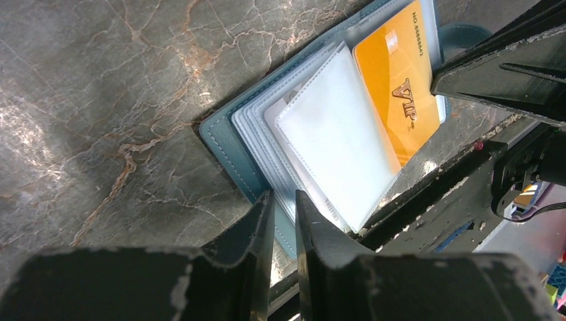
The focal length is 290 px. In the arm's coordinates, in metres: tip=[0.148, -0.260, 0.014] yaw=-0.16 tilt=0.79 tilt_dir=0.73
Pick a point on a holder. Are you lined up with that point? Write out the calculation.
Holder: pixel (230, 144)
Going straight down, the gripper lands at: (282, 196)
Gap right in the picture: about -0.025 m
Gap up in the picture: about 0.030 m
Picture right, in the arm's axes = (cos(yaw), sin(yaw)) = (cos(-0.16), sin(-0.16)) = (0.987, -0.159)
Picture up, in the arm's axes = (-sin(yaw), cos(yaw)) = (0.159, 0.987)
Move = gap right * picture right + gap up * picture up = -0.025 * (0.987, -0.159) + 0.030 * (0.159, 0.987) = (-0.020, 0.034) m
New position = tip + move = (0.148, -0.260) + (-0.020, 0.034) = (0.128, -0.226) m
Length of the move = sqrt((-0.020)^2 + 0.034^2) = 0.039 m
Lined up (within 0.02 m)? 0.039 >= 0.02, so no
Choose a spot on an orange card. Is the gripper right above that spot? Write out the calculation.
Orange card: pixel (394, 93)
Going straight down, the gripper lands at: (282, 196)
Gap right in the picture: about 0.069 m
Gap up in the picture: about 0.051 m
Picture right, in the arm's axes = (cos(yaw), sin(yaw)) = (cos(-0.16), sin(-0.16)) = (0.987, -0.159)
Picture up, in the arm's axes = (-sin(yaw), cos(yaw)) = (0.159, 0.987)
Move = gap right * picture right + gap up * picture up = 0.069 * (0.987, -0.159) + 0.051 * (0.159, 0.987) = (0.076, 0.039) m
New position = tip + move = (0.148, -0.260) + (0.076, 0.039) = (0.224, -0.221) m
Length of the move = sqrt(0.076^2 + 0.039^2) = 0.085 m
Lined up (within 0.02 m)? 0.085 >= 0.02, so no
